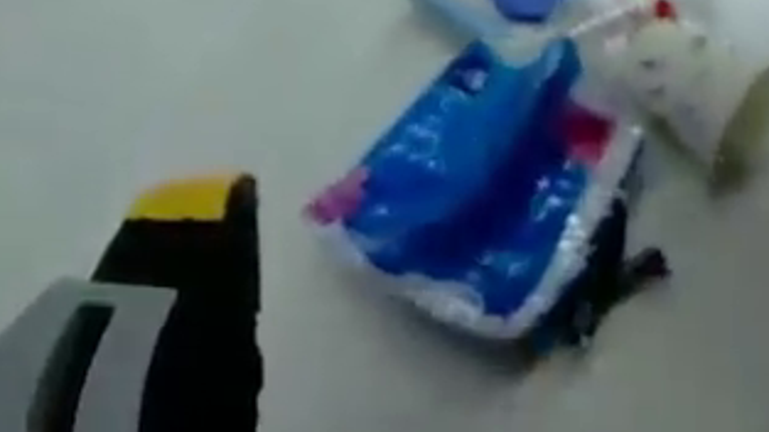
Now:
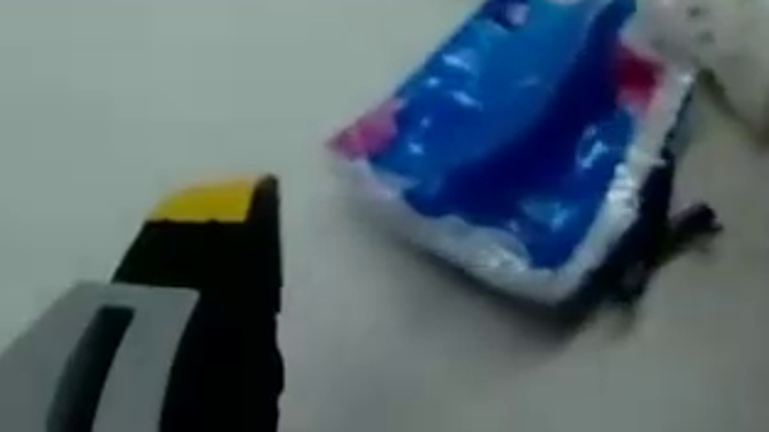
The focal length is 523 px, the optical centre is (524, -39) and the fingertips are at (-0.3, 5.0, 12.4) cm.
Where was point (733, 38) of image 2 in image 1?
[685, 86]
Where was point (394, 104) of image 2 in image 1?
[361, 171]
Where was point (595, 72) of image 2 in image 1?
[546, 132]
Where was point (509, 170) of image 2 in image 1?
[468, 226]
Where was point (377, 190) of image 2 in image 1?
[346, 252]
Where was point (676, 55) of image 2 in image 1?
[627, 108]
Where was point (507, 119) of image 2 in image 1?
[467, 178]
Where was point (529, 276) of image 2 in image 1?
[484, 321]
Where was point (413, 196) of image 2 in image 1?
[378, 257]
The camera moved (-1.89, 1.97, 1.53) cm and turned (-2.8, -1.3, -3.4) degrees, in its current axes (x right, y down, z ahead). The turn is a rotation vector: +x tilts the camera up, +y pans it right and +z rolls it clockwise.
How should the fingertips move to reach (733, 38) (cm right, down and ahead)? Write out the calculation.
Match in image 1: (685, 86)
Lens distortion: too large to triangulate
Depth by eye ≈ 24.5 cm
Right of the camera ≈ 10.5 cm
Down from the camera ≈ 3.8 cm
From the fingertips = (right, down, depth) - fingertips = (10.5, 3.8, 24.5) - (-0.3, 5.0, 12.4) = (10.8, -1.2, 12.1) cm
Would closing now pinch that exact spot? no
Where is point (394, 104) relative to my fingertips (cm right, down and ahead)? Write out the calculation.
Match in image 1: (361, 171)
Lens distortion: too large to triangulate
Depth by eye ≈ 18.9 cm
Right of the camera ≈ -4.9 cm
Down from the camera ≈ 5.4 cm
From the fingertips = (right, down, depth) - fingertips = (-4.9, 5.4, 18.9) - (-0.3, 5.0, 12.4) = (-4.6, 0.4, 6.5) cm
Would closing now pinch that exact spot? no
